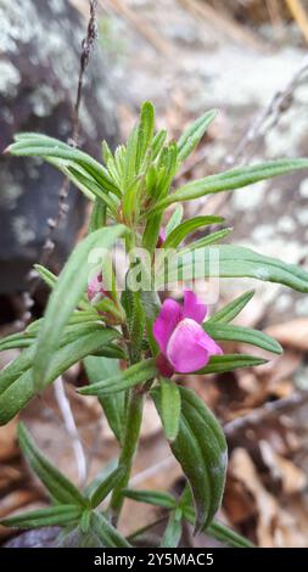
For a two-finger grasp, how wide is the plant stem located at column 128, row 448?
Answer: ~0.3 cm
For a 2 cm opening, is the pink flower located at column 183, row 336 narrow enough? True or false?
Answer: True
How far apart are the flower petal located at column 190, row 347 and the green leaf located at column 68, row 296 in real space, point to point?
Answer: ~3.1 cm
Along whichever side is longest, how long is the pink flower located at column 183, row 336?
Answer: ~1.4 cm
